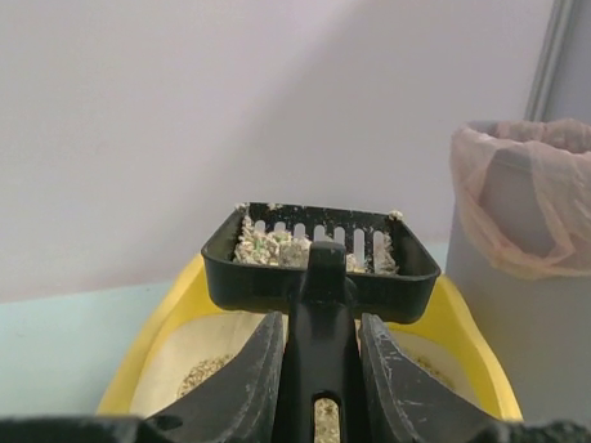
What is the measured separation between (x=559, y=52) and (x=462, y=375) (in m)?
0.721

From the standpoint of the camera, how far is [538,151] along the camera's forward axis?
0.329 metres

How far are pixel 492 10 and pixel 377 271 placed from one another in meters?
0.728

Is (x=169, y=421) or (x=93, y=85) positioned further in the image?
(x=93, y=85)

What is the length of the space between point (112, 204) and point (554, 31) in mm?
787

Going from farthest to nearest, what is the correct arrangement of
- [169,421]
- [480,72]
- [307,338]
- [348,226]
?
[480,72]
[348,226]
[307,338]
[169,421]

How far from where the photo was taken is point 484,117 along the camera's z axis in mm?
884

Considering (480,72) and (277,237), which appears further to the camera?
(480,72)

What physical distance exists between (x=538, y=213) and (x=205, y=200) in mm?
460

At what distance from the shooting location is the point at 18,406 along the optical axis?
1.484 ft

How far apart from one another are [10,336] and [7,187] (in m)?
0.165

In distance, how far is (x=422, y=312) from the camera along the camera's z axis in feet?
0.654

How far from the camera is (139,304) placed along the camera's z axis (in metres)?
0.630

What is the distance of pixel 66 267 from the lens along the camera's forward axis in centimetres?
64.3

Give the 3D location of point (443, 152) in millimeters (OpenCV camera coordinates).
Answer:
(259, -120, 868)

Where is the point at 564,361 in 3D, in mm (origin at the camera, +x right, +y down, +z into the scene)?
(210, 109, 372)

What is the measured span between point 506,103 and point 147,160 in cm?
63.7

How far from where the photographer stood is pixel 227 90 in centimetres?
65.7

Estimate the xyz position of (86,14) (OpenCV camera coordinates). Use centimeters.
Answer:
(-22.0, -21.9, 55.9)

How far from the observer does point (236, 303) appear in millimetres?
192

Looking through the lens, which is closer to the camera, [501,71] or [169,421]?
[169,421]

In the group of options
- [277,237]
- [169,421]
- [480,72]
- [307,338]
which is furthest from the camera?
[480,72]

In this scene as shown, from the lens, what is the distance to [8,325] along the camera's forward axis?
56.6 centimetres
